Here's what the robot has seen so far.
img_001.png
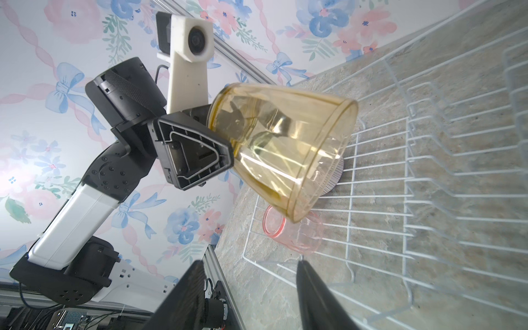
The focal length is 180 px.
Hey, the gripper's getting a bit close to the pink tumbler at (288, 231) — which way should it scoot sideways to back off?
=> Left
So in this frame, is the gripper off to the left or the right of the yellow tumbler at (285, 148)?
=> Left
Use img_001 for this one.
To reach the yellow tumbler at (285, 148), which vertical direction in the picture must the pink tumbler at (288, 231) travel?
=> Up
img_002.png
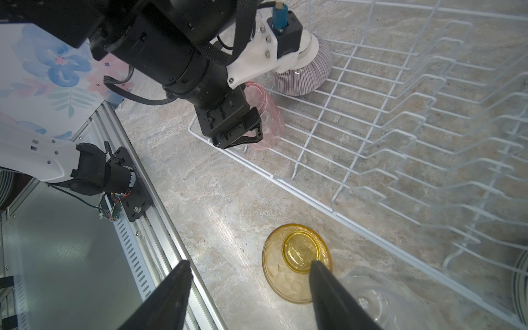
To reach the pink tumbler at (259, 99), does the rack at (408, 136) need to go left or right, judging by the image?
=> Left
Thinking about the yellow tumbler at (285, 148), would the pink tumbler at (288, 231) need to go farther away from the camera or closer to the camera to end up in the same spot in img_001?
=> Closer
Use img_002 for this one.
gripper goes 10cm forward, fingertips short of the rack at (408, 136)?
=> Yes
